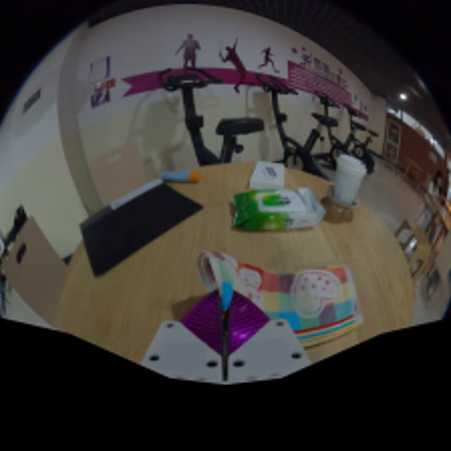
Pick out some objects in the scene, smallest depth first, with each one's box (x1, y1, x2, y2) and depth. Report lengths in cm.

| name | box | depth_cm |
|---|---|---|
| white paper cup | [334, 155, 366, 205] | 34.4 |
| green wet wipes pack | [234, 187, 324, 232] | 38.5 |
| black folder | [81, 183, 201, 276] | 39.2 |
| white box | [250, 161, 284, 189] | 54.1 |
| blue and orange marker | [161, 171, 201, 183] | 59.5 |
| wooden chair | [91, 143, 149, 205] | 102.3 |
| black exercise bike | [159, 68, 264, 165] | 102.4 |
| black exercise bike | [256, 74, 338, 179] | 182.4 |

